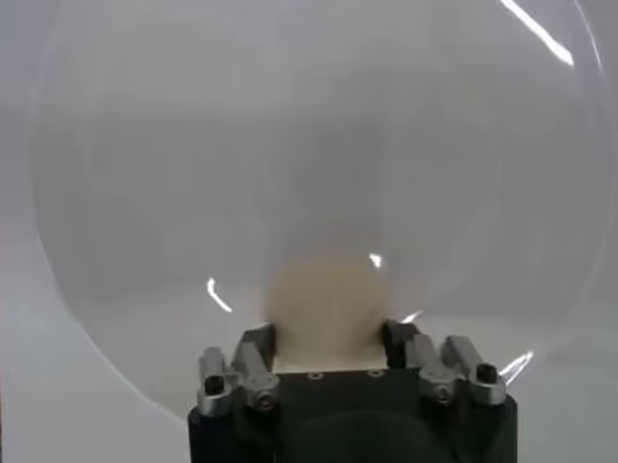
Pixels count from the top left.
Query: Could you work out the distance between pixel (209, 238) and the plate located at (319, 189)?
Result: The direct distance between pixel (209, 238) and the plate located at (319, 189) works out to 6.9 cm.
Query: Need depth of the plate located at (319, 189) from the camera.
Result: From where the picture was taken, the plate located at (319, 189) is about 24.0 cm away.
Query: Pixel (186, 154) closer than 40 cm to the lens? Yes or no?
Result: Yes
